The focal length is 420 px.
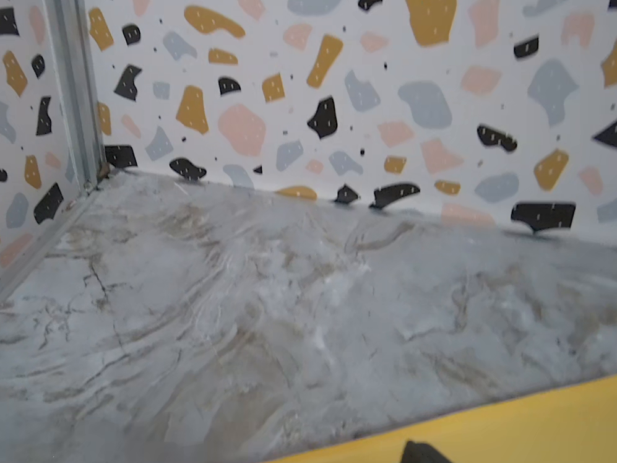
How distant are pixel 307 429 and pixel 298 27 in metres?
0.342

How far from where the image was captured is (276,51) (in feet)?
1.427

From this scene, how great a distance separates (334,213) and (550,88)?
216 millimetres

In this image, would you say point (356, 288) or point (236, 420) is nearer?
point (236, 420)

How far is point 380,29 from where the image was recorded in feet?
1.399

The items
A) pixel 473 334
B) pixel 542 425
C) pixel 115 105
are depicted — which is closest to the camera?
pixel 542 425

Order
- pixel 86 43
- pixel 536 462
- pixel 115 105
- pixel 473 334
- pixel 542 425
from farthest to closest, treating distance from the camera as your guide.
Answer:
1. pixel 115 105
2. pixel 86 43
3. pixel 473 334
4. pixel 542 425
5. pixel 536 462

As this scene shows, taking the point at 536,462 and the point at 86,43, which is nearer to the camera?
the point at 536,462

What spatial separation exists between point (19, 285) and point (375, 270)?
32.0 centimetres

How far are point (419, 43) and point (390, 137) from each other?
89mm

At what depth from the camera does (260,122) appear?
47.6 cm

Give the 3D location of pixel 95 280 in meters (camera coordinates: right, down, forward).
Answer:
(-0.186, 0.041, 0.332)

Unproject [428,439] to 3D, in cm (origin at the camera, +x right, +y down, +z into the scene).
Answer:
(6.9, 12.0, 28.5)

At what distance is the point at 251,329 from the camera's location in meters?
0.326

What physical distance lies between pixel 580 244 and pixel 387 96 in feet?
0.774

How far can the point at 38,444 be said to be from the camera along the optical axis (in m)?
0.220

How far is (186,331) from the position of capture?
31.0 cm

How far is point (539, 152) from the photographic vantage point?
1.600 feet

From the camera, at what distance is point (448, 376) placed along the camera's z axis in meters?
0.329

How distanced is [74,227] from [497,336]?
386 mm

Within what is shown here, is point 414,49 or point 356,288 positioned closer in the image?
point 356,288

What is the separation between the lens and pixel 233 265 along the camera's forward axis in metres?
0.379

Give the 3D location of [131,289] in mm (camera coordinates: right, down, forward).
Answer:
(-152, 48, 333)
